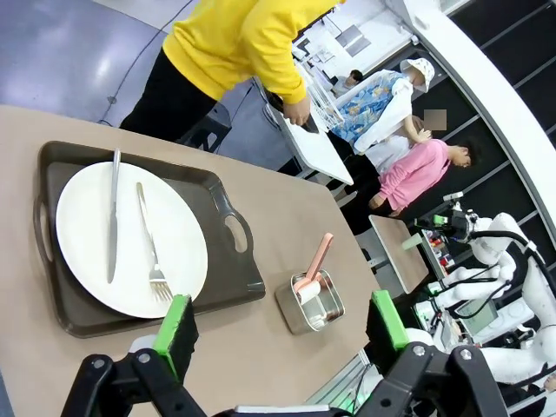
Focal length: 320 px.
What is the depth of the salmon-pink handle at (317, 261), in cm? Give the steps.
True size ≈ 11.0 cm
Edge pixels: (308, 280), (330, 234)
Size in pixels = √((330 − 308)² + (280 − 234)²) = 51 px
Depth = focal length × true size / size in pixels = 320 × 11.0 / 51 = 69.0 cm
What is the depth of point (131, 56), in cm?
218.0
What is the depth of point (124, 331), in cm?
35.3
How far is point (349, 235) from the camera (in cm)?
118.1
